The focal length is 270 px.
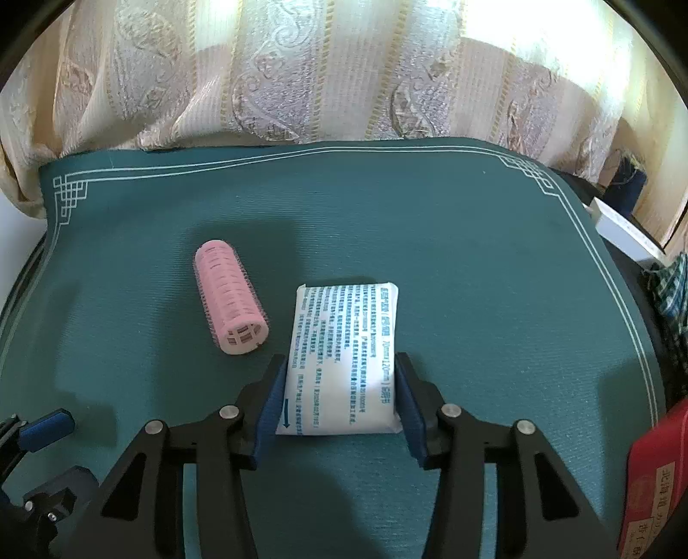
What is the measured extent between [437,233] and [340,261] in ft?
0.251

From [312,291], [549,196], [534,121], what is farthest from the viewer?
[534,121]

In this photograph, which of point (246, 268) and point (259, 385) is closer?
point (259, 385)

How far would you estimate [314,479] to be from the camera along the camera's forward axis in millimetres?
96

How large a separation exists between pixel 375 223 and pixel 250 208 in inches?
4.28

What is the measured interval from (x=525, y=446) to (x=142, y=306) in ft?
0.755

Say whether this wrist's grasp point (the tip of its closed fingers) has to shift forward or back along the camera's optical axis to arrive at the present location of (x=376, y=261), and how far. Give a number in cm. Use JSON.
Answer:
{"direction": "forward", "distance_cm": 4.0}

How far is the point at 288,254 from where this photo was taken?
177mm

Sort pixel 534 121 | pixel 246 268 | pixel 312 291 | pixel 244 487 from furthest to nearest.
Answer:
pixel 534 121
pixel 246 268
pixel 312 291
pixel 244 487

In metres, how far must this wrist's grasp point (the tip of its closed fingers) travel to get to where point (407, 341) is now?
0.038

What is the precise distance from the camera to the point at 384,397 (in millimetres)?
102

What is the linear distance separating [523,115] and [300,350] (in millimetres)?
401

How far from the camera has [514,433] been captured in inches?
2.41

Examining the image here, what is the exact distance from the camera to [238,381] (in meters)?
0.126

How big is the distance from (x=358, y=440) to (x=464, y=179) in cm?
24.6

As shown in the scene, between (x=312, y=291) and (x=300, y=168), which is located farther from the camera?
(x=300, y=168)

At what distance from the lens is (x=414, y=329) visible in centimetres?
13.9

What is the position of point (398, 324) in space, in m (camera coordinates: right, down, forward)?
(0.033, 0.017, 0.142)

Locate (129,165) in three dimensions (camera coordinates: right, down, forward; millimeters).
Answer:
(-307, -188, 261)

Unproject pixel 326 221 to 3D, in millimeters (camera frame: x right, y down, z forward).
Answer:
(-10, -55, 195)

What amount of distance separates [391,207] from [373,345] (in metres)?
0.130

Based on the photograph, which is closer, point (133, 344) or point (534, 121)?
point (133, 344)

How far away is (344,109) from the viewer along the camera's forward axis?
0.248m

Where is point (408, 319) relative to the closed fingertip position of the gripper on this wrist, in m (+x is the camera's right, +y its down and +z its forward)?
(0.038, -0.022, 0.014)

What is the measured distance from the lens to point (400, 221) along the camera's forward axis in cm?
19.2

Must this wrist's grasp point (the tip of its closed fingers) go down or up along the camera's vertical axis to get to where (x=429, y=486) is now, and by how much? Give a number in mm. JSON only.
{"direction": "down", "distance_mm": 50}

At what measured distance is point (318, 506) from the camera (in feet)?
0.289
